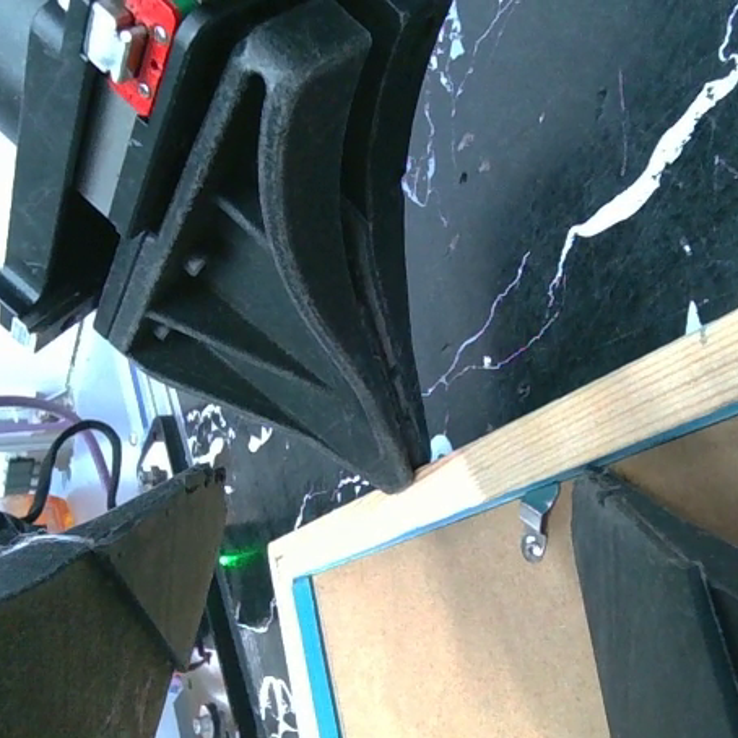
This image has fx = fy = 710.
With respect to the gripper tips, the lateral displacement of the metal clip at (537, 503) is 3cm to the right.
